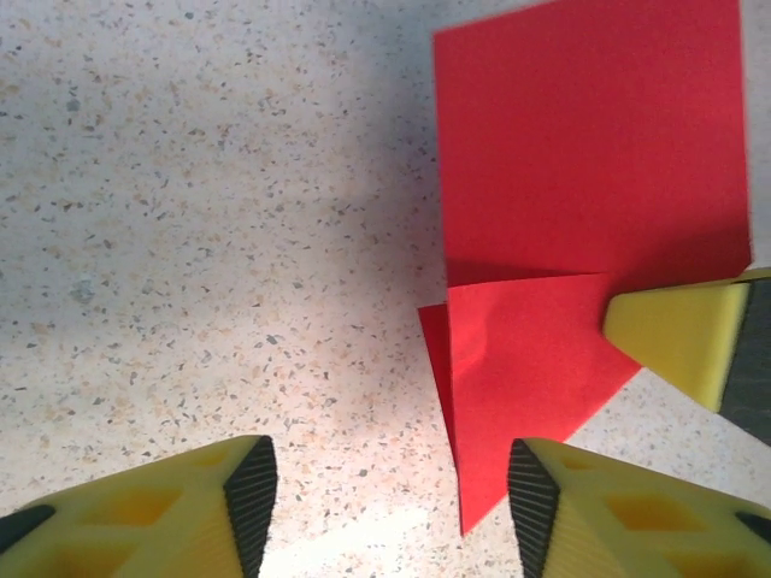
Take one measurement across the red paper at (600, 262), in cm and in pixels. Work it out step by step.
Real size ≈ 9.5 cm
Endpoints: (447, 269), (749, 256)
Size in pixels = sqrt((749 - 447)^2 + (269 - 256)^2) = 302 px
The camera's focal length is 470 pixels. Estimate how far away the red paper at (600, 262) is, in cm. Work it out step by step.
Depth = focal length * real size / size in pixels = 470 * 9.5 / 302 = 14.8 cm
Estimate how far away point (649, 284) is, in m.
0.15
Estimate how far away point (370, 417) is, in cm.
21.9
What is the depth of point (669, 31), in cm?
14.8
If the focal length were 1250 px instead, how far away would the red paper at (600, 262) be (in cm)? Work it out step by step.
Depth = focal length * real size / size in pixels = 1250 * 9.5 / 302 = 39.3 cm
